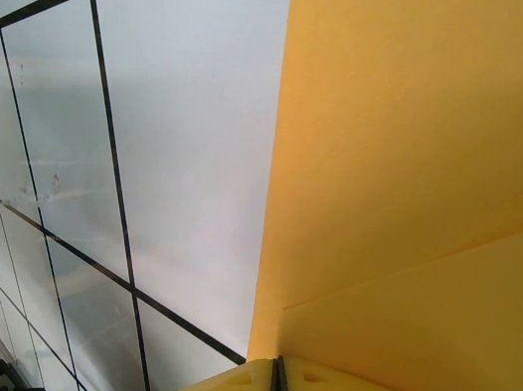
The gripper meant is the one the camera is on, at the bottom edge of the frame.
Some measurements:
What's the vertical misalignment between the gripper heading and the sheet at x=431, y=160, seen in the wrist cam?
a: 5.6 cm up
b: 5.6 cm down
a
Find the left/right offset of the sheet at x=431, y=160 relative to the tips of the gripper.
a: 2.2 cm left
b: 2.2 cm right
b
